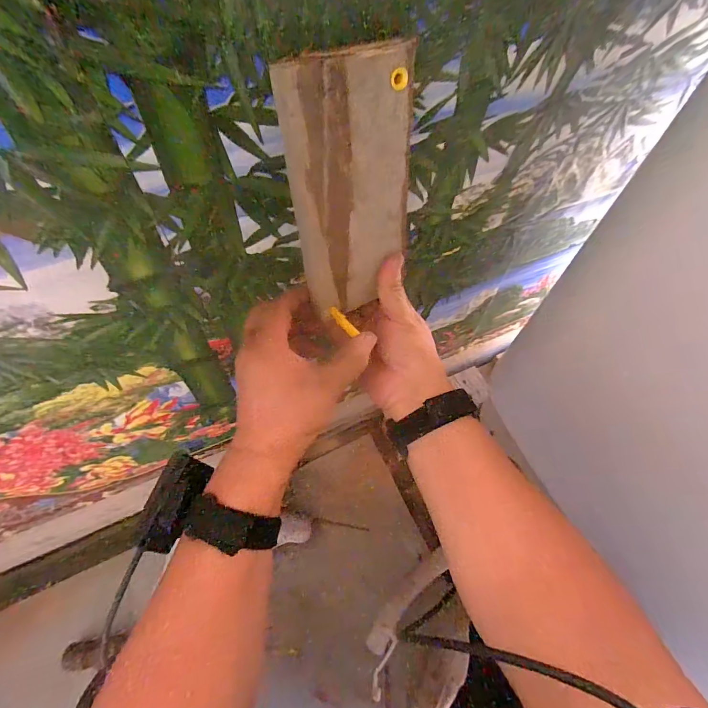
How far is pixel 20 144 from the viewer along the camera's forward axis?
19.6 cm

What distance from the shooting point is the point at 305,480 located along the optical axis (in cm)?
73.9

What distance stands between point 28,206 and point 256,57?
15.8cm

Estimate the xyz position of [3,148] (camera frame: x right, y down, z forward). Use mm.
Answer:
(-182, -107, 195)

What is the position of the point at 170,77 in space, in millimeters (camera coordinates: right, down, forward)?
(-99, -150, 203)

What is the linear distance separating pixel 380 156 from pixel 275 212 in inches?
3.59

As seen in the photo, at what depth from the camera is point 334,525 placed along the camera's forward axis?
0.729 m

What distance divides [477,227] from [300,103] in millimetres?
275

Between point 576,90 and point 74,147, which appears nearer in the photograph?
point 74,147

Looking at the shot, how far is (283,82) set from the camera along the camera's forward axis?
207 millimetres

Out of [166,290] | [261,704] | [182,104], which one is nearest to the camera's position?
[182,104]

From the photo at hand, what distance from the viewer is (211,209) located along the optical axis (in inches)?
10.72

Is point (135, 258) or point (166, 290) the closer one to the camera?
point (135, 258)

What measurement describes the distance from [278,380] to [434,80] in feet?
0.798

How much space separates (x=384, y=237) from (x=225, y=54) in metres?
0.157

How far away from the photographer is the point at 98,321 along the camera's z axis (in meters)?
0.309

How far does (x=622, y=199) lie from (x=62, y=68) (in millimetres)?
400

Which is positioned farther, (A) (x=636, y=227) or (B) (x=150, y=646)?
(A) (x=636, y=227)

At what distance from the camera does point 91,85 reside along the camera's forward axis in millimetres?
189

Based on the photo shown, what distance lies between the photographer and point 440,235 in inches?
16.08

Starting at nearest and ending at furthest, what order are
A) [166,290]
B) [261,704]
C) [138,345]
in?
[166,290] → [138,345] → [261,704]

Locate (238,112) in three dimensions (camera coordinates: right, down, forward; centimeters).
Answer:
(-7.1, -14.8, 22.9)

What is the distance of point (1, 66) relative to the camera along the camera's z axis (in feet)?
0.570
